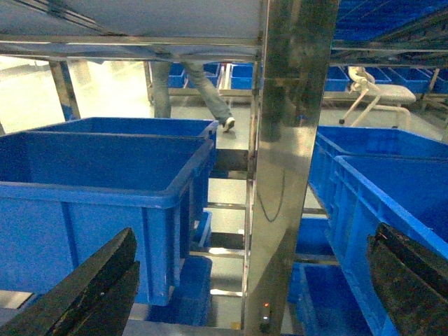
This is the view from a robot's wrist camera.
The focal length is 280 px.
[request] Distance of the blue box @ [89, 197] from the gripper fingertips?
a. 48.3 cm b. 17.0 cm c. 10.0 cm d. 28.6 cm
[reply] d
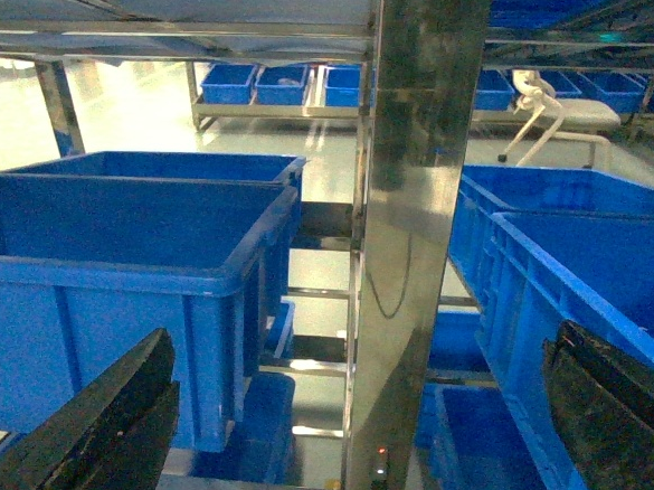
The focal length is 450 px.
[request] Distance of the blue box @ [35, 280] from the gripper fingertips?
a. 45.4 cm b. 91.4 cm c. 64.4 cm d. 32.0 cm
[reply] d
